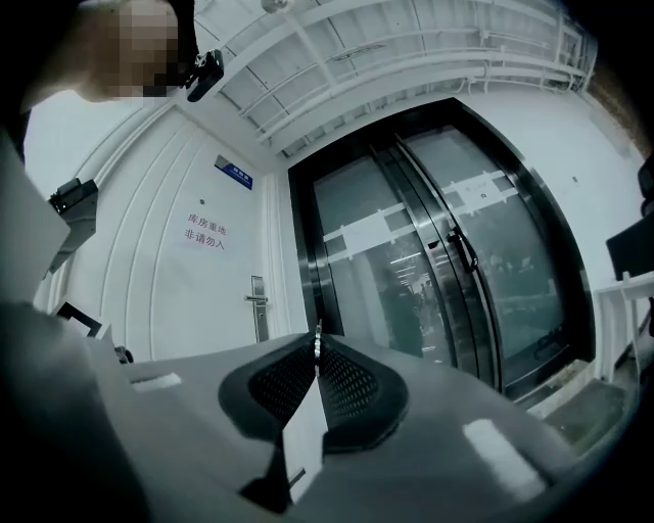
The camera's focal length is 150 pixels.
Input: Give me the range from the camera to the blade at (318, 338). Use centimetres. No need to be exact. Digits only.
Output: 10
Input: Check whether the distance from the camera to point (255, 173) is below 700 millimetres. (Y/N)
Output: N
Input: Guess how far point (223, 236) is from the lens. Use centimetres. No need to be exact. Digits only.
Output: 65
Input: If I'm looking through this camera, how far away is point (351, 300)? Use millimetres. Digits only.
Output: 998
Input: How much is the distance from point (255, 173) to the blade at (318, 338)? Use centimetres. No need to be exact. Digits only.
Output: 126
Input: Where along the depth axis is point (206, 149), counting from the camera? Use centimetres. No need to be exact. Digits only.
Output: 64
